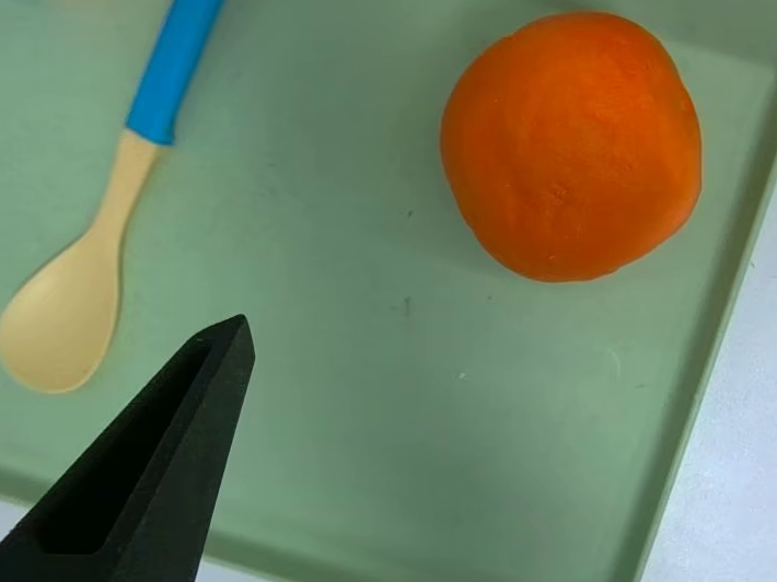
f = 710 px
Check whether the width of the orange fruit at pixel (569, 121) is under 3.4 cm. Answer yes or no.
Answer:
No.
Guess how far the orange fruit at pixel (569, 121) is from the lens. Measure in centimeters.
Answer:
I'd estimate 17.9 cm.
How far would I have to move to get from the yellow spoon at pixel (54, 329) to the orange fruit at pixel (569, 121) in a straight line in centimeters?
Answer:
I get 20.5 cm.
What distance is the yellow spoon at pixel (54, 329) from the camera at in centimeters?
Answer:
Around 26.6 cm.
